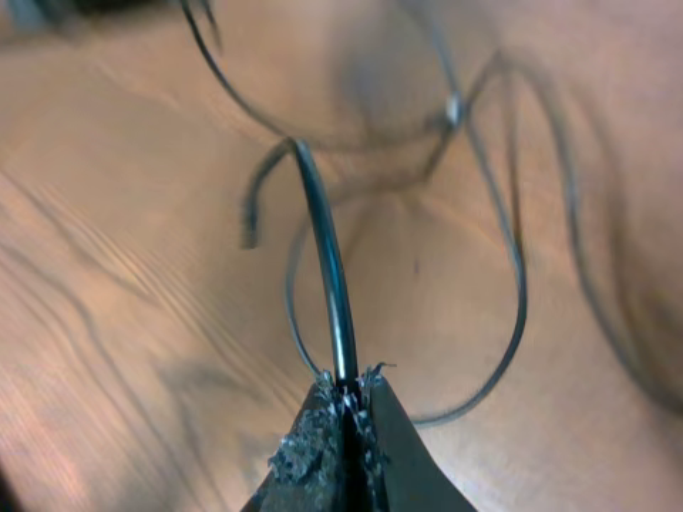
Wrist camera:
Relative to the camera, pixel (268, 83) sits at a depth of 19.4 inches.
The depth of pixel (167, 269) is 17.2 inches.
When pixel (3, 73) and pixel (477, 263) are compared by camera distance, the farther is pixel (3, 73).
